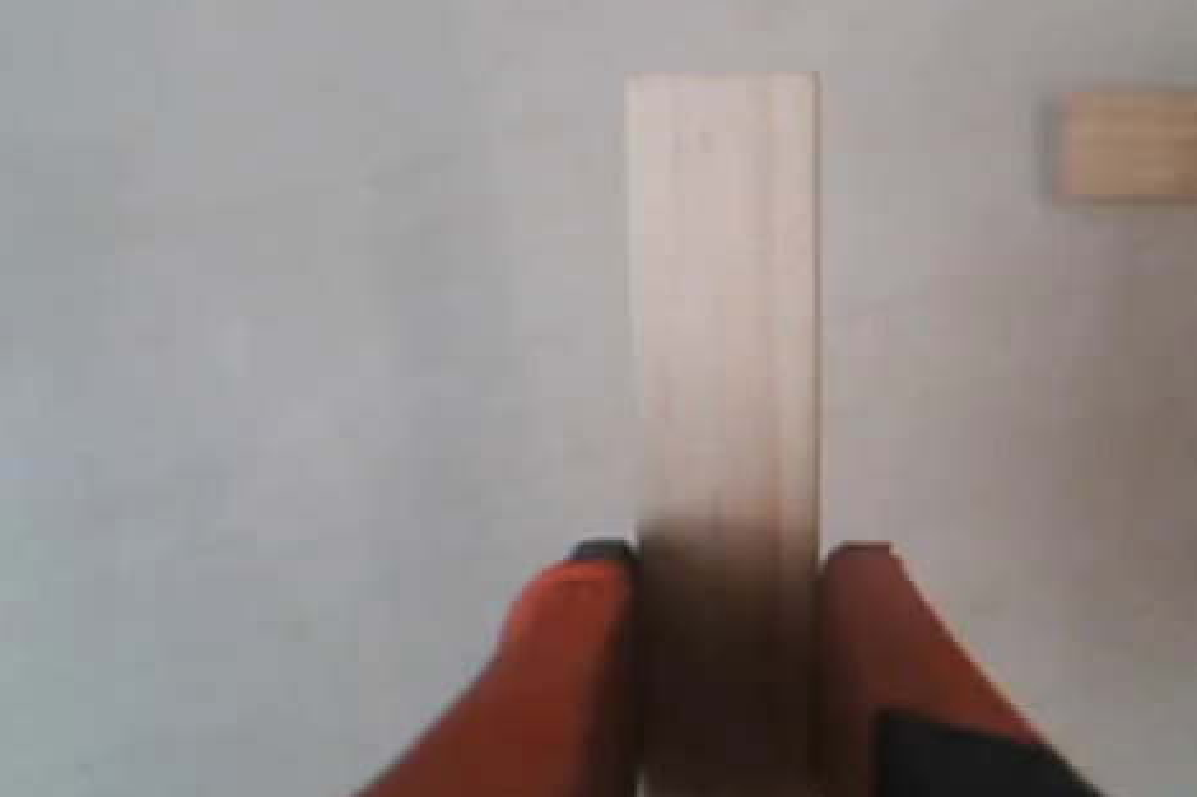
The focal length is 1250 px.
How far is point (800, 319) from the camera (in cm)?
10.4
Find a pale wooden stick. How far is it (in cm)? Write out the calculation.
Location: (722, 146)
Edge pixels: (640, 521), (816, 521)
Size in pixels = 816 − 640 = 176 px
True size ≈ 1.5 cm
Distance from the camera = focal length × true size / size in pixels = 1250 × 1.5 / 176 = 10.7 cm
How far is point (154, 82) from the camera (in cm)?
19.6
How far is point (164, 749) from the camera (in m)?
0.194
